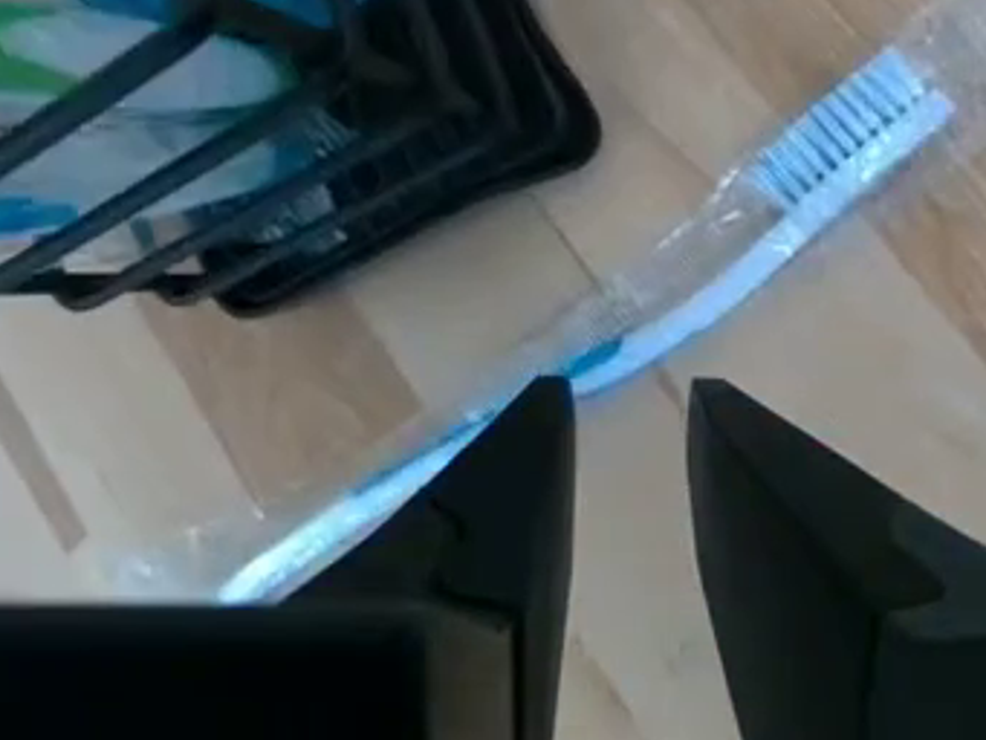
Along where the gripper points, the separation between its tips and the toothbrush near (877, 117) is 5.9 cm.
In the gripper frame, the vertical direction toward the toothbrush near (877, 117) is up.
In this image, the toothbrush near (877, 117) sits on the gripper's right.
